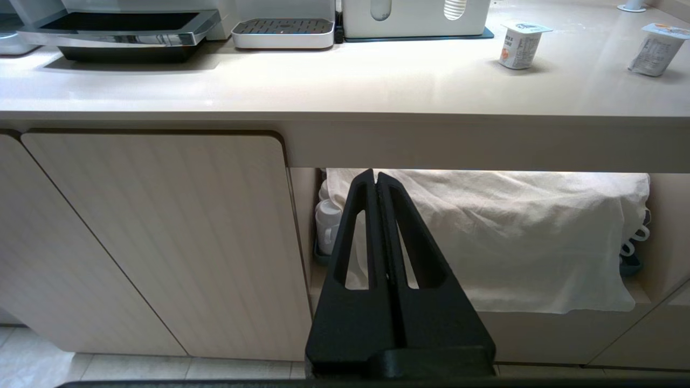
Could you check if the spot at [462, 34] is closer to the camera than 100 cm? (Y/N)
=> Y
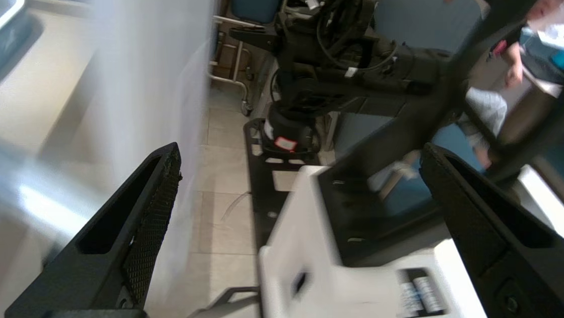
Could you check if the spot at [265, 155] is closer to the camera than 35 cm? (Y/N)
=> N
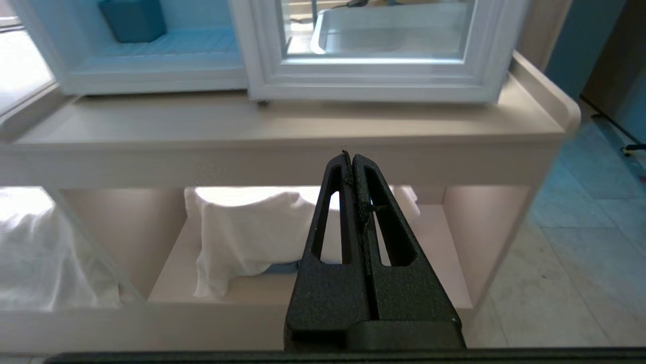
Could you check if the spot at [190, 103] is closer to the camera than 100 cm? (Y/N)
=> Y
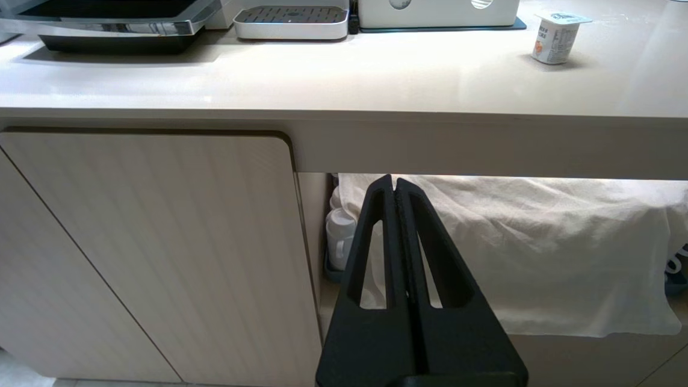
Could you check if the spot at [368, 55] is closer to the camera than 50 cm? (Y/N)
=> N
